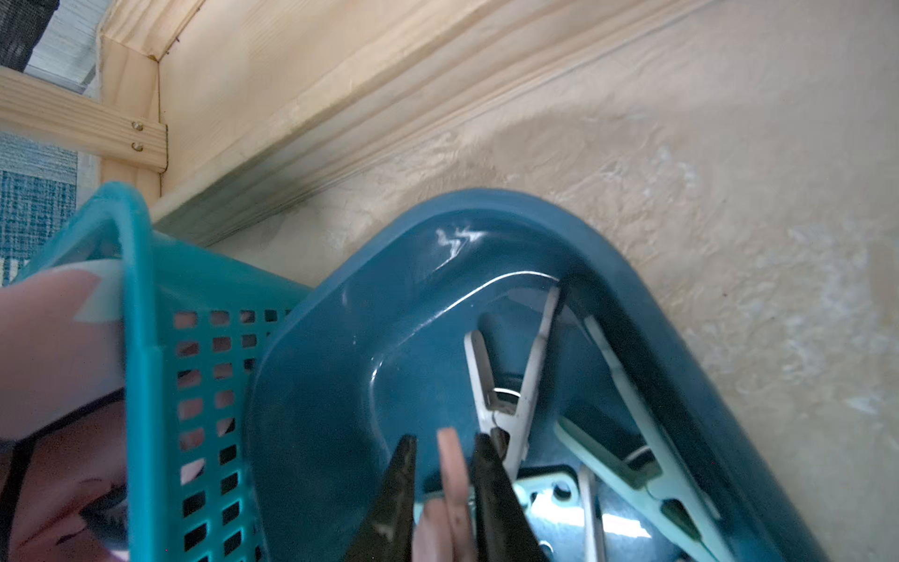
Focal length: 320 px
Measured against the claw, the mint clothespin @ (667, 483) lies right.
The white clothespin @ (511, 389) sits 5.7 centimeters from the gripper's fingertips.
